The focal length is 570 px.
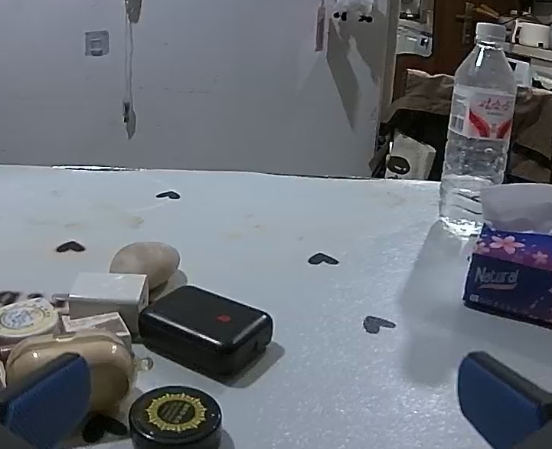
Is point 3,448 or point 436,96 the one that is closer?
point 3,448

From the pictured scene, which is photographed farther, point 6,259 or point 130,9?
point 130,9

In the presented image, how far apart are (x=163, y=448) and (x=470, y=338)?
0.790 feet

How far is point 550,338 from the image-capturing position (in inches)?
15.63

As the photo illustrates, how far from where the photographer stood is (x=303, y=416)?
0.31m

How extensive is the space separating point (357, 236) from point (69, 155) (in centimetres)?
93.0

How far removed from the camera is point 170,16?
1190 millimetres

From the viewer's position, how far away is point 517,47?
8.408 feet

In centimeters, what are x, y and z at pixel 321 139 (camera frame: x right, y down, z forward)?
(10.7, -19.6, 130.9)

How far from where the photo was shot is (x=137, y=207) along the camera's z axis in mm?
608

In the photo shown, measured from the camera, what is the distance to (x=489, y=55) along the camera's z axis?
539mm

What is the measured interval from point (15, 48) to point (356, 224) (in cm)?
99.8

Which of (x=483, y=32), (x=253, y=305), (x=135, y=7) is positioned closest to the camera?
(x=253, y=305)

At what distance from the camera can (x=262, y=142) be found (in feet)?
4.27

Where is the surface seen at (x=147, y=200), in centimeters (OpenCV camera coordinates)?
(-14.5, -2.7, 63.1)

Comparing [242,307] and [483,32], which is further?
[483,32]

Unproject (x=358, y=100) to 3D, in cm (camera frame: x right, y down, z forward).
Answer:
(19.1, -28.5, 128.3)

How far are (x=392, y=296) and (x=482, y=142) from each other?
20.9cm

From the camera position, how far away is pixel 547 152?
3.973 feet

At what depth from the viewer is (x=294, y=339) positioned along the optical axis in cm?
39.0

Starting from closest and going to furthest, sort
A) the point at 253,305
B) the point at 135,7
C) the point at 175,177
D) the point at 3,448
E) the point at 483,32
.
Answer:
the point at 3,448, the point at 253,305, the point at 483,32, the point at 175,177, the point at 135,7

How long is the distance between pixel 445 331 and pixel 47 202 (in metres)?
0.45

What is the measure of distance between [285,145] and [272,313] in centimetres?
92.1
